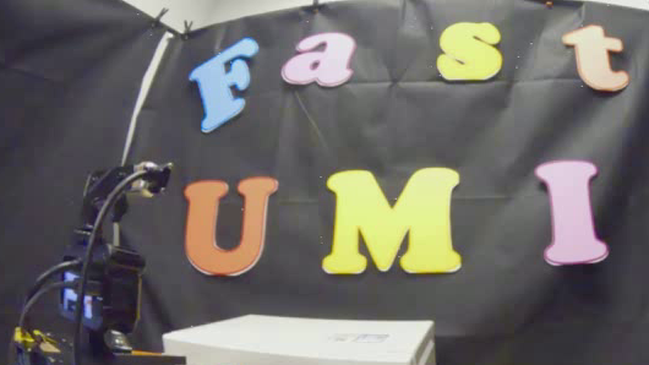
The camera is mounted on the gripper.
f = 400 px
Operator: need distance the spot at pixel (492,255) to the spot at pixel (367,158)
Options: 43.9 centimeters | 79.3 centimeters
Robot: 43.9 centimeters
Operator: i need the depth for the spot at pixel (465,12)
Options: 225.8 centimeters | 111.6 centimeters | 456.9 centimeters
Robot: 111.6 centimeters
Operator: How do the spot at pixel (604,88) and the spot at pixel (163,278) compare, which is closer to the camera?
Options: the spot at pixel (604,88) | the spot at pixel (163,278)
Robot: the spot at pixel (604,88)
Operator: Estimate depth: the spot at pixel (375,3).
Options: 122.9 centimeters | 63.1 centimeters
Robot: 122.9 centimeters
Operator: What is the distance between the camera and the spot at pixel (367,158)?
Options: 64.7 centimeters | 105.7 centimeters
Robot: 105.7 centimeters
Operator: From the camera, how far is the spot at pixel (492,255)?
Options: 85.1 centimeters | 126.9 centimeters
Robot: 85.1 centimeters
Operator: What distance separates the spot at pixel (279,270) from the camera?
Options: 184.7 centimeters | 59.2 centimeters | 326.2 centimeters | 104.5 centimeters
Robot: 104.5 centimeters
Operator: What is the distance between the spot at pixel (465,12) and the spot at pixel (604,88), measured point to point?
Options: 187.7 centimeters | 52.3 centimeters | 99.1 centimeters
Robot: 52.3 centimeters
